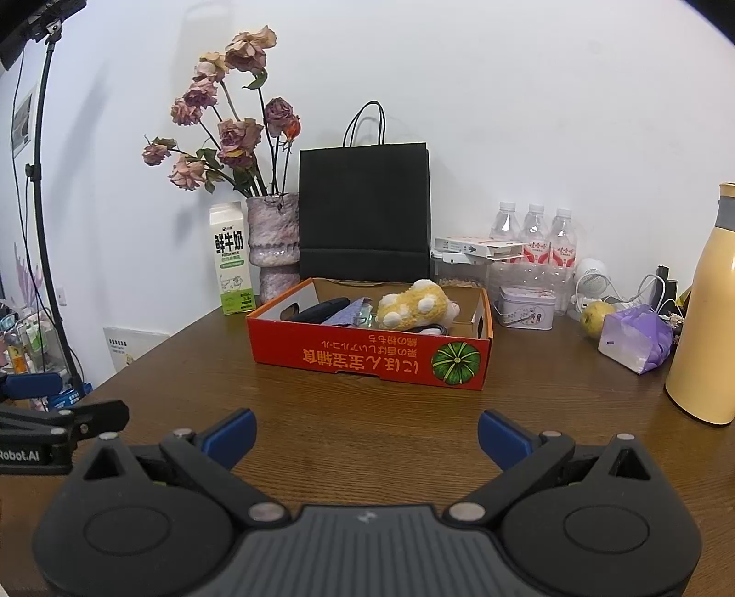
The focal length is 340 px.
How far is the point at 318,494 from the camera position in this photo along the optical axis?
264mm

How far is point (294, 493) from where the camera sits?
0.265 m

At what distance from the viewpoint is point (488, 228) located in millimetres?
662

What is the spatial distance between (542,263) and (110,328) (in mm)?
1433

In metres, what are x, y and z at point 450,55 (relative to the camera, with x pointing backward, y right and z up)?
(-0.529, 0.173, 0.580)

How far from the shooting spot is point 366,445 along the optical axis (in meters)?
0.324

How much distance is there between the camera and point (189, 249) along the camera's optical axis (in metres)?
0.850

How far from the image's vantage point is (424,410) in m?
0.374

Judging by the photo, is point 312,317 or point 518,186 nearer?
point 312,317

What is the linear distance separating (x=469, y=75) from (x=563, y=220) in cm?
36.2

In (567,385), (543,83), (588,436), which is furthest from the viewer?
(543,83)

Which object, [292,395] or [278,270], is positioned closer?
[292,395]

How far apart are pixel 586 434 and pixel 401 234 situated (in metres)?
0.448

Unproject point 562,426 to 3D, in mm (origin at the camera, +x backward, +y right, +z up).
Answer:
(-327, 217, -107)

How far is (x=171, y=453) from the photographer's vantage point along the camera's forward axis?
72 millimetres

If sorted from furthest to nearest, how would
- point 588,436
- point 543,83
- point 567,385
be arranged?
point 543,83 > point 567,385 > point 588,436

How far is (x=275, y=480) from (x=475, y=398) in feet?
0.805

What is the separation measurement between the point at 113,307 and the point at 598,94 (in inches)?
63.70

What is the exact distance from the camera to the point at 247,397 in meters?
0.402

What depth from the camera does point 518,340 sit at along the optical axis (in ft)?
1.768

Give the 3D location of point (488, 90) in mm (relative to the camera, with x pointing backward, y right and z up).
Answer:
(-544, 247, 498)

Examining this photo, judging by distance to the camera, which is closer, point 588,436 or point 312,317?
point 588,436

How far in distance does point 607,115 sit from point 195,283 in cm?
113.6
